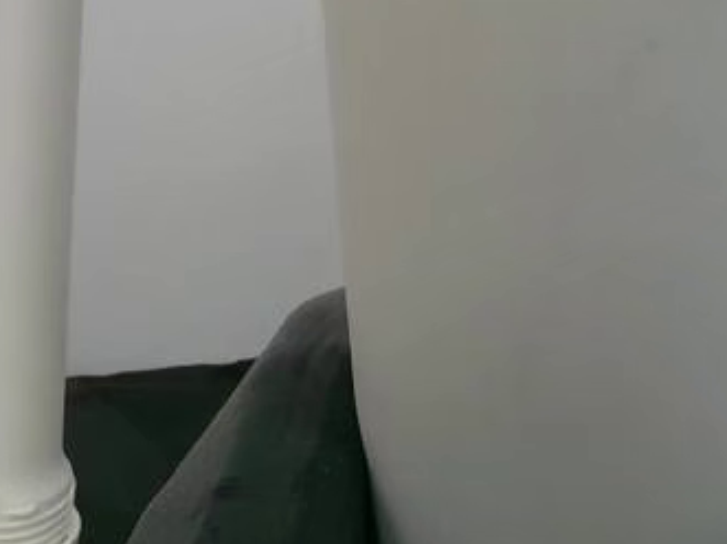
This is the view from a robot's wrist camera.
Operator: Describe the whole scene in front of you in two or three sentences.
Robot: A large, plain, greyish-beige surface fills the right side of my view, and a white column-like object with ridges near its bottom stands at the left edge. Between them, a dark grey-green shape with a sloping edge rises in front of a plain pale background.
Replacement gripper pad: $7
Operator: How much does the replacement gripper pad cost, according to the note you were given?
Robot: The replacement gripper pad costs $7.
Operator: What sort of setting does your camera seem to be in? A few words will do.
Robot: Indoors, close to pale surfaces
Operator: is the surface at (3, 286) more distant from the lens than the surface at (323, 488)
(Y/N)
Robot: Y.
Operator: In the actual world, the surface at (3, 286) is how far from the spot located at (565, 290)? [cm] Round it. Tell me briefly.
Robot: ~34 cm
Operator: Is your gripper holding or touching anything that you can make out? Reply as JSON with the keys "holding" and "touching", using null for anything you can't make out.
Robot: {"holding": null, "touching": null}
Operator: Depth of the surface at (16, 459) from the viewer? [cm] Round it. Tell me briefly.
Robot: About 39 cm.
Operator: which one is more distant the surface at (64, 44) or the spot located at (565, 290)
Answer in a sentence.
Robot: The surface at (64, 44) is deeper.
